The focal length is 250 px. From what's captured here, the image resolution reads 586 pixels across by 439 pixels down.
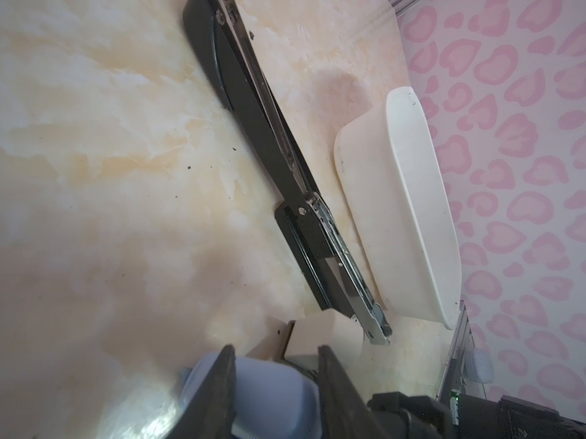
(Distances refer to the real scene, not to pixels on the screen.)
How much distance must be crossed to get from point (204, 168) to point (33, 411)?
4.77 inches

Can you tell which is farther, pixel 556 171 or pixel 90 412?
pixel 556 171

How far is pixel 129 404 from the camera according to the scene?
0.102 m

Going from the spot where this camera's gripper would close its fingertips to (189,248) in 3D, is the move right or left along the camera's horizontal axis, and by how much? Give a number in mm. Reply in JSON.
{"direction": "left", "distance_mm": 50}

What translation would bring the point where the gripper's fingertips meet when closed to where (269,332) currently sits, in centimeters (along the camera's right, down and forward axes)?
(-0.9, 2.2, 7.4)

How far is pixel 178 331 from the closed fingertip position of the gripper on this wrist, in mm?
58

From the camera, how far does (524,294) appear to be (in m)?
0.612

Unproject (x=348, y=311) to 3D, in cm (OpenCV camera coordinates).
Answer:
(4.6, 7.4, 21.5)

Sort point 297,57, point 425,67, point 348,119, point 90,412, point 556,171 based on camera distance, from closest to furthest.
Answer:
1. point 90,412
2. point 297,57
3. point 348,119
4. point 556,171
5. point 425,67

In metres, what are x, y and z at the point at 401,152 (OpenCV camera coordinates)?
(0.150, -0.089, 0.358)

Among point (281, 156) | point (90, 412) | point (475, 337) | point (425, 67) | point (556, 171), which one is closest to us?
point (90, 412)

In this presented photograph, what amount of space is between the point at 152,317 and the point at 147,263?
0.024 metres

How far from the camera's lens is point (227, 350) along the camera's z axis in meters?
0.088

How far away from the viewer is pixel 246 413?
0.295 ft

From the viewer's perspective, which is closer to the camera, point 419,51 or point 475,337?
point 419,51

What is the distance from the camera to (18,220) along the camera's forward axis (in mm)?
84

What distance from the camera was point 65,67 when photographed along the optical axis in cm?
10.1

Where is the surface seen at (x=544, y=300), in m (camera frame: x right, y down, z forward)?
(0.556, 0.168, 0.593)

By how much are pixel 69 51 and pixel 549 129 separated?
2.514ft

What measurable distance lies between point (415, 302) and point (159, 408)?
0.807 feet

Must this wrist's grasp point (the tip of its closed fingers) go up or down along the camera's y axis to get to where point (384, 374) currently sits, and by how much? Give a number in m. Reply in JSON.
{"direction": "down", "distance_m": 0.113}

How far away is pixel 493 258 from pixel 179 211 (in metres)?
0.745

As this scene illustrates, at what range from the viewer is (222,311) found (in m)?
0.143

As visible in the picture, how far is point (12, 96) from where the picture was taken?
0.087 meters

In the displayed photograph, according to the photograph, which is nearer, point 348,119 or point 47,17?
point 47,17

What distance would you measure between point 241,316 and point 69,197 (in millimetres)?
106

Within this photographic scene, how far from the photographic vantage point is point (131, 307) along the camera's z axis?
10.8 cm
